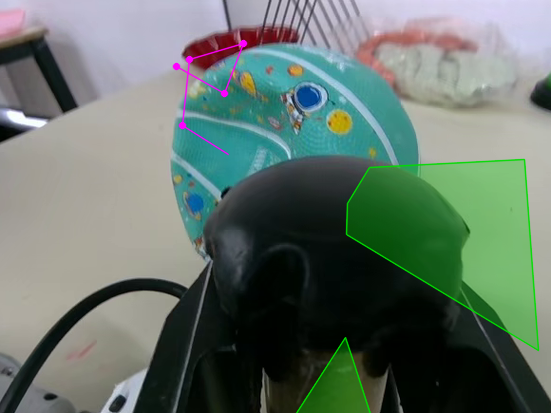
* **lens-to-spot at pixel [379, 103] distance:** 0.210 metres
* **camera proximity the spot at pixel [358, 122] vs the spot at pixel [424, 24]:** the spot at pixel [358, 122]
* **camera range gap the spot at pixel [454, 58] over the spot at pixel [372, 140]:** 0.294 metres
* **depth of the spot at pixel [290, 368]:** 0.065 metres
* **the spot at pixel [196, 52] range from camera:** 0.768 metres
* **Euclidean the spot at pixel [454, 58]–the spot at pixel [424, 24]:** 0.098 metres
